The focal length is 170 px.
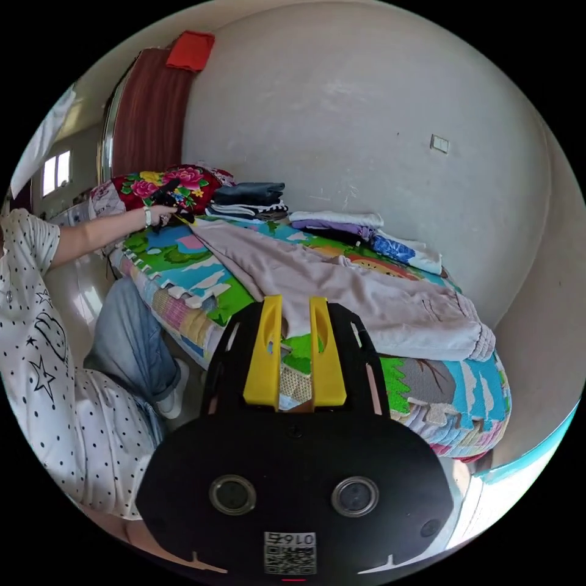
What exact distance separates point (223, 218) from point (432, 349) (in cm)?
101.4

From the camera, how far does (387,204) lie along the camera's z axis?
2.790 ft

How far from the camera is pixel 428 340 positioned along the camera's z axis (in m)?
0.242

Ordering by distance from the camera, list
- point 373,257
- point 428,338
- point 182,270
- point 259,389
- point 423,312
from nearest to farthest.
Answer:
point 259,389 < point 428,338 < point 423,312 < point 182,270 < point 373,257

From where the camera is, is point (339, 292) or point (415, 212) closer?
point (339, 292)

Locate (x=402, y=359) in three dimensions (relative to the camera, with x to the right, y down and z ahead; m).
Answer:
(0.187, 0.106, 0.254)

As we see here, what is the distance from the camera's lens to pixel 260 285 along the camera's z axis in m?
0.350

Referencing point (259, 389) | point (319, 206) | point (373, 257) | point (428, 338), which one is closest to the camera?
point (259, 389)

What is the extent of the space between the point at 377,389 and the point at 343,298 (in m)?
0.290

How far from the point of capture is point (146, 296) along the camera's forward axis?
36.1cm

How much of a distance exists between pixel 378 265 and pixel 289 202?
79.3 centimetres

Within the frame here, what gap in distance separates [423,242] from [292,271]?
975mm

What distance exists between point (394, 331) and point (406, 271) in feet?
1.541

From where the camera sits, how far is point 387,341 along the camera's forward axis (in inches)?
10.08

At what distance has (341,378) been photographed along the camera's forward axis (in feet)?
0.214

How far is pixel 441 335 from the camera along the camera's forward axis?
0.241m

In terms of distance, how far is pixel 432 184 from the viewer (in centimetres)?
66.3

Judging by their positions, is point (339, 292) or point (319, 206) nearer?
point (339, 292)

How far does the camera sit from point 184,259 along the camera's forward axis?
1.435 feet

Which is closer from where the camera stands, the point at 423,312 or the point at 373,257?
the point at 423,312

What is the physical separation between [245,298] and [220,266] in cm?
15.9

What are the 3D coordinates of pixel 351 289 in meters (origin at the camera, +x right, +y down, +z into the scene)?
(0.123, -0.021, 0.366)

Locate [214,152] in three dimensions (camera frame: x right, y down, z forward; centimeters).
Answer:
(-66.0, -118.8, 101.5)
